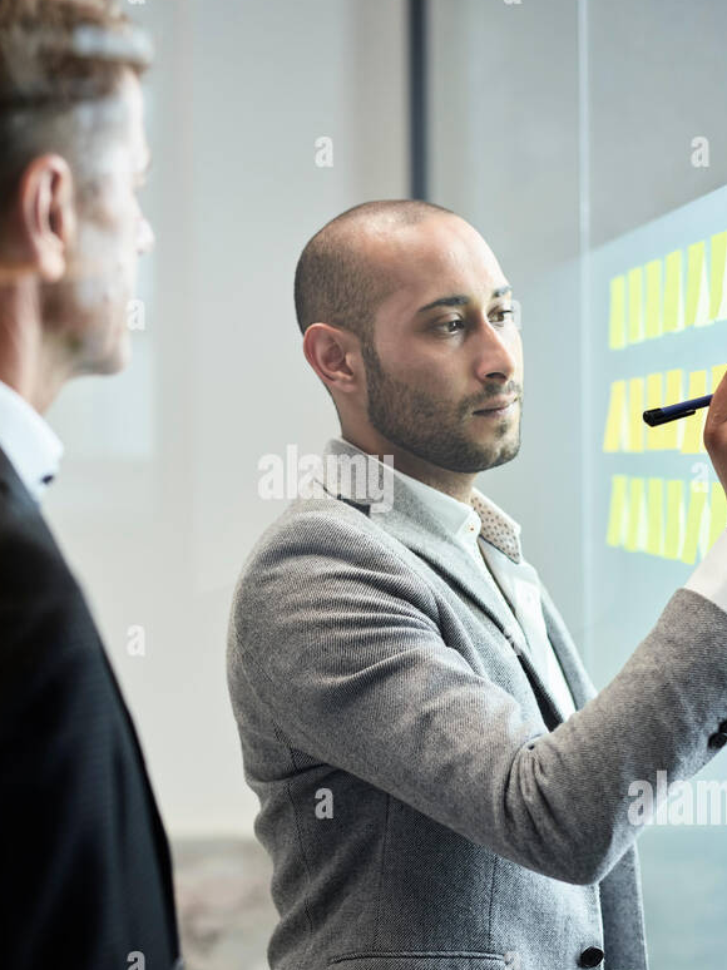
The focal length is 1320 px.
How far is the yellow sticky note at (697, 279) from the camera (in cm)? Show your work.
Endpoints: (698, 242), (694, 325)
Physical size ≈ 9.7 cm
Apparent size = sqrt((698 - 694)^2 + (325 - 242)^2) = 83 px
Distance from the camera = focal length * physical size / apparent size = 1320 * 9.7 / 83 = 154.3 cm
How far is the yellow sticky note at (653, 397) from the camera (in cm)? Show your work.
Endpoints: (658, 370), (653, 452)
Physical size ≈ 9.6 cm
Apparent size = sqrt((658 - 653)^2 + (452 - 370)^2) = 82 px
Distance from the camera = focal length * physical size / apparent size = 1320 * 9.6 / 82 = 154.5 cm
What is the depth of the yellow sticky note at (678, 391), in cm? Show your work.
Endpoints: (680, 368), (667, 452)
Physical size ≈ 9.8 cm
Apparent size = sqrt((680 - 667)^2 + (452 - 368)^2) = 85 px
Distance from the camera = focal length * physical size / apparent size = 1320 * 9.8 / 85 = 152.2 cm
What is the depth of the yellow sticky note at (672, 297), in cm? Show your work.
Endpoints: (672, 252), (672, 332)
Physical size ≈ 9.4 cm
Apparent size = 332 - 252 = 80 px
Distance from the camera = focal length * physical size / apparent size = 1320 * 9.4 / 80 = 155.1 cm
